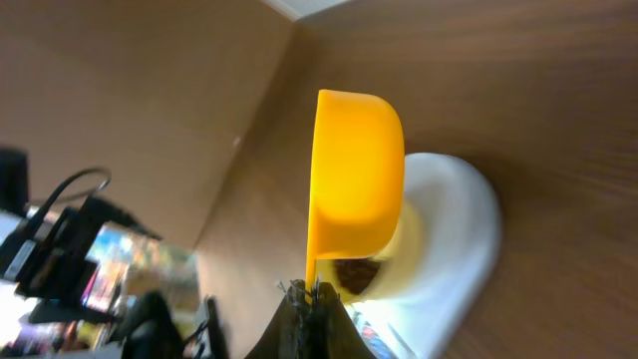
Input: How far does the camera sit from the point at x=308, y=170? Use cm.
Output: Approximately 58.0 cm.
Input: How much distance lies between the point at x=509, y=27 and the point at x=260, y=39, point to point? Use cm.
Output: approx 78.2 cm
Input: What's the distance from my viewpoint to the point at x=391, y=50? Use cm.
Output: Roughly 49.4 cm from the viewpoint.
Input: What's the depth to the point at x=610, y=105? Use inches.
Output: That's 9.1 in.
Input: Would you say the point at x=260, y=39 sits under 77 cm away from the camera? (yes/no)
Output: no
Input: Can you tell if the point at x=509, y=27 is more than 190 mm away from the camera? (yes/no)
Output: yes
